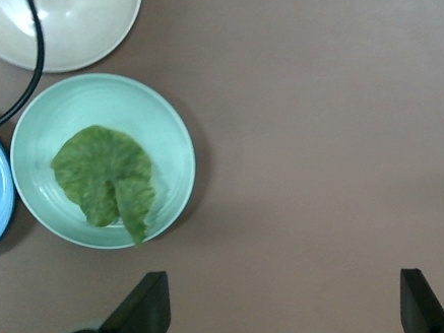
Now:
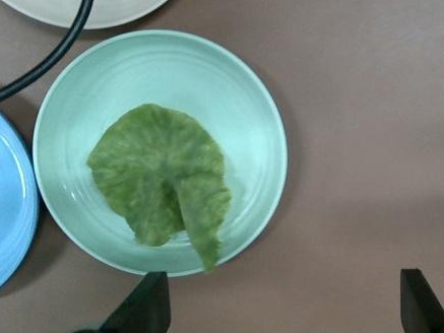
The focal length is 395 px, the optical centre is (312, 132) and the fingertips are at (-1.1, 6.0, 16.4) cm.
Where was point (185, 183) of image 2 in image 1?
[122, 183]
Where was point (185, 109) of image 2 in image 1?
[124, 128]
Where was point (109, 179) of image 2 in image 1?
[67, 177]
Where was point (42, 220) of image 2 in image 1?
[17, 206]
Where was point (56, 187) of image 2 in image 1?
[27, 182]
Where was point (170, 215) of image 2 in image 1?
[112, 205]
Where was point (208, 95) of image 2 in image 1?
[141, 119]
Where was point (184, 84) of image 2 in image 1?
[123, 111]
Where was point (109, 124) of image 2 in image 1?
[67, 138]
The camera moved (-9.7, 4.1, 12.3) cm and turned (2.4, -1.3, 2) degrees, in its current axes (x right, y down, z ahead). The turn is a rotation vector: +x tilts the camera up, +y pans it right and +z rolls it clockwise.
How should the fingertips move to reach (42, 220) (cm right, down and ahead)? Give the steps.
Match in image 1: (17, 206)
Lens distortion: small
With the camera's turn undone = (17, 206) rotated by (-2.4, 1.3, -2) degrees = (31, 232)
Parallax in y = 232 - 220 = 12 px
Pixels from centre = 232 - 132 = 100 px
Depth = (focal length * move down - pixels from centre * move ahead) / parallax = (395 * 4.1 - 100 * 12.3) / 12 = (1619.5 - 1230) / 12 = 389.5 / 12 = 32.5 cm
Right of the camera: about -22.6 cm
Down from the camera: about 7.4 cm
Offset = (right, down, depth) - fingertips = (-22.6, 7.4, 32.5) - (-1.1, 6.0, 16.4) = (-21.5, 1.4, 16.1) cm
If I closed now, would that point be between the fingertips? no
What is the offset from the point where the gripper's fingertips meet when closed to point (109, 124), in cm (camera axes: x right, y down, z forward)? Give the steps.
Match in image 1: (67, 138)
Lens distortion: small
With the camera's turn undone = (67, 138) rotated by (-2.4, 1.3, -2) degrees = (79, 163)
Parallax in y = 163 - 124 = 39 px
Pixels from centre = 163 - 132 = 31 px
Depth = (focal length * move down - pixels from centre * move ahead) / parallax = (395 * 4.1 - 31 * 12.3) / 39 = (1619.5 - 381.3) / 39 = 1238.2 / 39 = 31.7 cm
Right of the camera: about -16.4 cm
Down from the camera: about -0.7 cm
Offset = (right, down, depth) - fingertips = (-16.4, -0.7, 31.7) - (-1.1, 6.0, 16.4) = (-15.3, -6.7, 15.3) cm
If I closed now, would that point be between the fingertips? no
